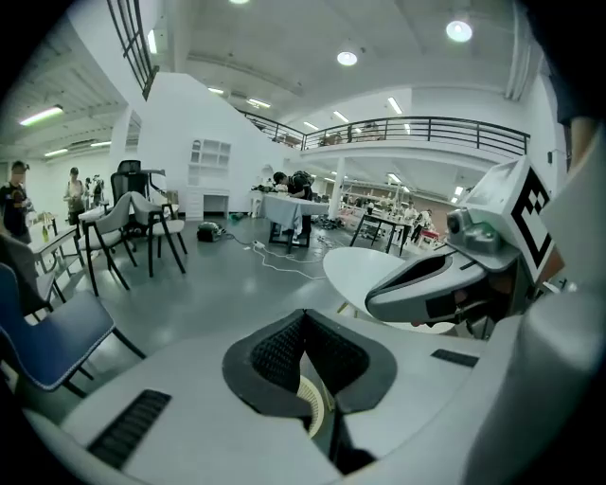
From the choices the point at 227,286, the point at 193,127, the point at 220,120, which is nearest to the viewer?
the point at 227,286

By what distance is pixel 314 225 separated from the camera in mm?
4349

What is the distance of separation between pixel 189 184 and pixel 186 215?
86.5 cm

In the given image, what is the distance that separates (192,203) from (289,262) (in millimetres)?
2785

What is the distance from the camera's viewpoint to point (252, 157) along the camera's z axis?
3.824 meters

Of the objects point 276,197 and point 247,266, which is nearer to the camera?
point 247,266

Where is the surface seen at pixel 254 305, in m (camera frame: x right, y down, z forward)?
(-0.401, 0.563, 1.103)

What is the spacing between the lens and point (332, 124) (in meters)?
7.323

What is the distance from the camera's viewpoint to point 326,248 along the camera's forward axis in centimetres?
262.5

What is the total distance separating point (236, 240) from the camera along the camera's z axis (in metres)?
2.309

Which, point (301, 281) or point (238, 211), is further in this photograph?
point (238, 211)

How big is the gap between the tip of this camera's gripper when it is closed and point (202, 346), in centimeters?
104.2

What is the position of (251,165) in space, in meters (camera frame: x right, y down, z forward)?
(-1.522, -2.194, 3.898)

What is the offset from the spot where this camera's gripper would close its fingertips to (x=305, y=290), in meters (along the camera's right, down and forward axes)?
(0.024, 0.477, 1.300)

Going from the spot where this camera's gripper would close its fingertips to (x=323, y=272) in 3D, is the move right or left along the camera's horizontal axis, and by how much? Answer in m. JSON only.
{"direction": "right", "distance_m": 0.264}

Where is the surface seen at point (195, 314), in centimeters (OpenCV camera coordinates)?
(-80.1, 57.7, 85.5)

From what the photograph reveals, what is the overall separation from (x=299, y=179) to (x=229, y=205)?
2482 millimetres

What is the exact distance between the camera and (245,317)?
3.170 ft

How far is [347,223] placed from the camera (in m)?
5.101

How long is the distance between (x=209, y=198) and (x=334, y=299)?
3969 millimetres

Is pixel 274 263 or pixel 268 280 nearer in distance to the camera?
pixel 268 280

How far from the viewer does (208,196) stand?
11.285 feet

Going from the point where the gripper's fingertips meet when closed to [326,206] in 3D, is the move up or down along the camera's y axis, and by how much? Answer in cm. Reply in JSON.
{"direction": "up", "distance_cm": 56.3}

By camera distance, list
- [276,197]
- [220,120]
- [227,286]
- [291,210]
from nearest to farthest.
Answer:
[227,286], [291,210], [276,197], [220,120]

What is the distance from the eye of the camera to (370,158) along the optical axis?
4.178 metres

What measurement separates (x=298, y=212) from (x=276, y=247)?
82.0 cm

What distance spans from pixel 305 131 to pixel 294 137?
3.258 m
